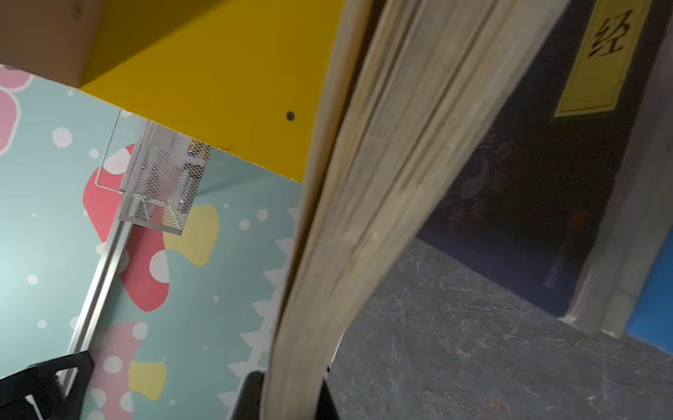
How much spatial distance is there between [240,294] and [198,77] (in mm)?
511

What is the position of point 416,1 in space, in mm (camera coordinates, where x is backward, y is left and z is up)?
(-55, -12, 30)

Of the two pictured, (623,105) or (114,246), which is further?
(114,246)

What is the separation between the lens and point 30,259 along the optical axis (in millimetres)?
527

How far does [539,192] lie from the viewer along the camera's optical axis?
17.5 cm

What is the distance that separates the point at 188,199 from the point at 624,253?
1.458 ft

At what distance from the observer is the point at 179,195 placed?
1.501ft

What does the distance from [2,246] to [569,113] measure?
2.423ft

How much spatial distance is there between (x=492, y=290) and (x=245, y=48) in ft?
1.093

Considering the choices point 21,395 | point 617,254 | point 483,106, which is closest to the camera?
point 483,106

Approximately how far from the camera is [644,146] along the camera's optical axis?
0.141 meters

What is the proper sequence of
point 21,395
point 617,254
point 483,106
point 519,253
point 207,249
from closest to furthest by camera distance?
point 483,106, point 617,254, point 519,253, point 21,395, point 207,249

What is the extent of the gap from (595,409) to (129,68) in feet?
1.259

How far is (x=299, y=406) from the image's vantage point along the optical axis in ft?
0.218

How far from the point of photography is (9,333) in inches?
20.93

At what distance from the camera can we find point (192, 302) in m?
0.626

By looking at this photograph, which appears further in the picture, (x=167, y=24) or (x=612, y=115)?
(x=167, y=24)

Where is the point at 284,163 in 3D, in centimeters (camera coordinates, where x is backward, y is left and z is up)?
(-23.3, 3.6, 2.9)

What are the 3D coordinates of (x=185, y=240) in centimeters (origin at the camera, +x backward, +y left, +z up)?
(-60.6, 27.4, -5.0)

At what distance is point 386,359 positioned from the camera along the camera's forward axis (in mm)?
513

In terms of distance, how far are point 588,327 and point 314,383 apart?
0.417 feet

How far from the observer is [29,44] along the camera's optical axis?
4.98 inches

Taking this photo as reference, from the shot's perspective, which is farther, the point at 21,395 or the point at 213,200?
the point at 213,200
